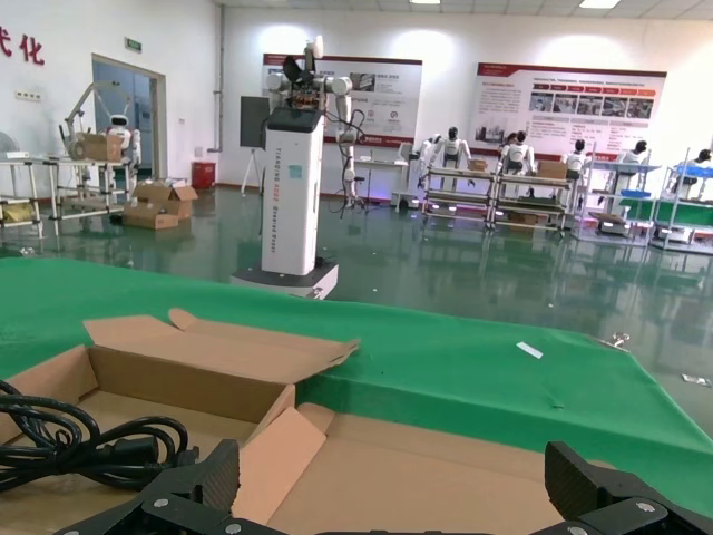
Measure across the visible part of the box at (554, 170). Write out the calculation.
Actual span: about 34.8 cm
Endpoints: (539, 169), (566, 171)
Apparent span = sqrt((566 - 539)^2 + (171 - 169)^2) = 27 px
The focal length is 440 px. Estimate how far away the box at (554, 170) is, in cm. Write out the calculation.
Distance from the camera = focal length * actual span / apparent span = 440 * 34.8 / 27 = 567.1 cm
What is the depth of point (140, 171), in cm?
606.5
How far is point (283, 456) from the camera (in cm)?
36.4
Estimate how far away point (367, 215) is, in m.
5.955
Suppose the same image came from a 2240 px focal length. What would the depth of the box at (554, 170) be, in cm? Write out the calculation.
Distance from the camera = focal length * actual span / apparent span = 2240 * 34.8 / 27 = 2887.1 cm
